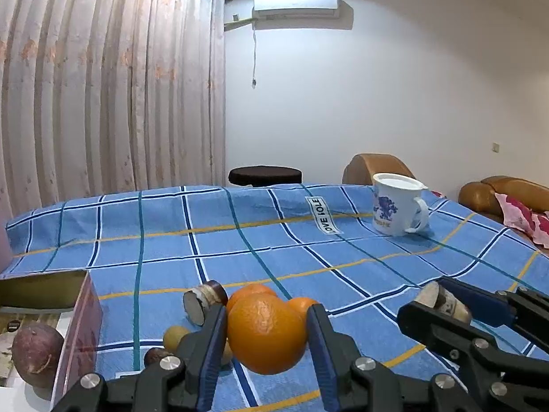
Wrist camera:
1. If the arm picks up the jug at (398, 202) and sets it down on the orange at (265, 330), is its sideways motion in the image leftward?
yes
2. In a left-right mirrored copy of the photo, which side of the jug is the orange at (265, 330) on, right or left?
right
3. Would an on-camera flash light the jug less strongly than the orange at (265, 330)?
yes
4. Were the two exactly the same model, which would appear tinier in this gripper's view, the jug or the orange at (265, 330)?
the jug
